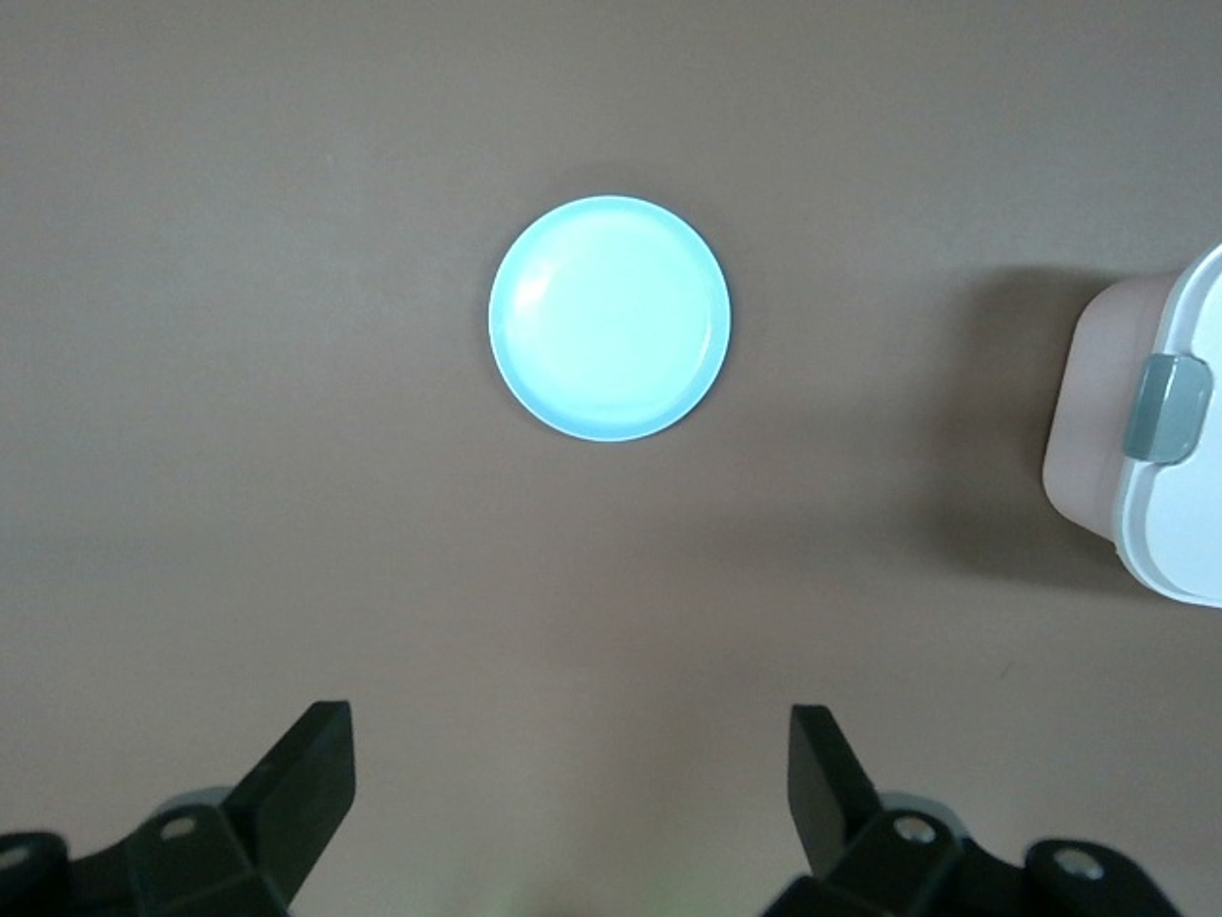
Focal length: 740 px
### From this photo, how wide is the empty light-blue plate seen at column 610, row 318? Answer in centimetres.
18.8 centimetres.

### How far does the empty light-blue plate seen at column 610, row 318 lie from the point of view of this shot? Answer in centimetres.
58.3 centimetres.

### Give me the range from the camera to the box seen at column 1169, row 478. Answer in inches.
17.8 inches.

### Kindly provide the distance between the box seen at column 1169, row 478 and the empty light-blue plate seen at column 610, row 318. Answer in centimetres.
39.0 centimetres.

